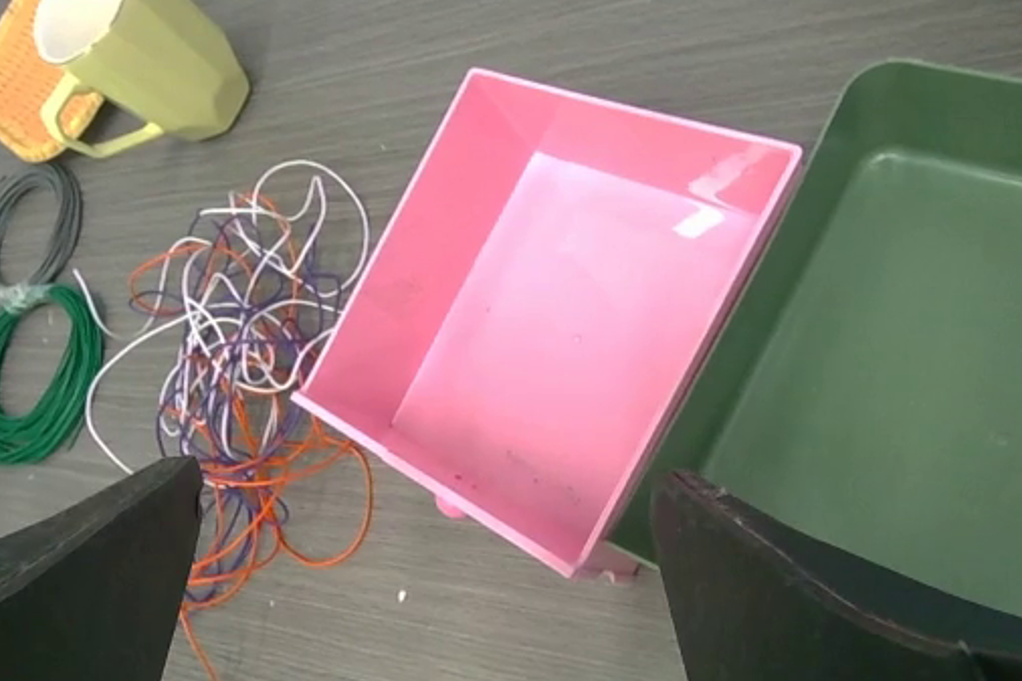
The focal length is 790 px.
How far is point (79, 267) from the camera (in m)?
0.57
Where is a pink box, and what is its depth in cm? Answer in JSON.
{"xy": [548, 289], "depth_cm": 37.8}
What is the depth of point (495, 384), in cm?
38.0
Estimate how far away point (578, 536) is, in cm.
33.8
